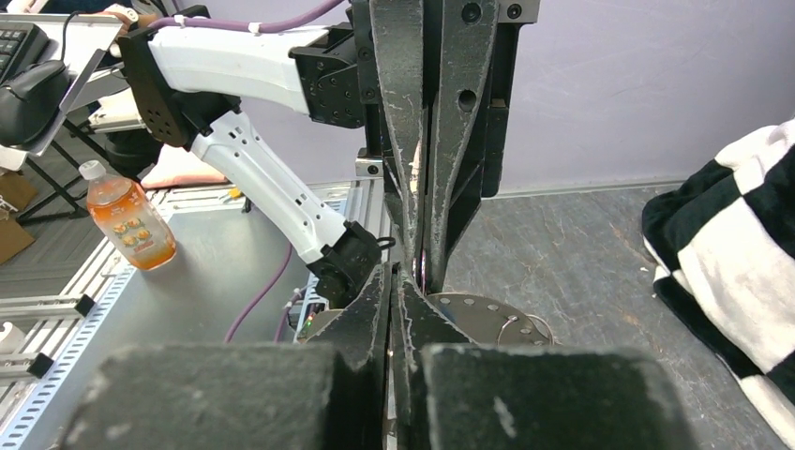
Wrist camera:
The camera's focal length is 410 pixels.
### In a camera frame with z pointing forward, is the z-offset from the orange drink bottle @ 127,220 to the mouse negative or positive?
negative

### Suppose two copies of the orange drink bottle @ 127,220 slid sideways at the same speed in opposite directions. Which way, right or left, is the one that exits the photo first going?
left

### Compared with the mouse, does the orange drink bottle @ 127,220 have more room between it and the photo's top edge?
yes

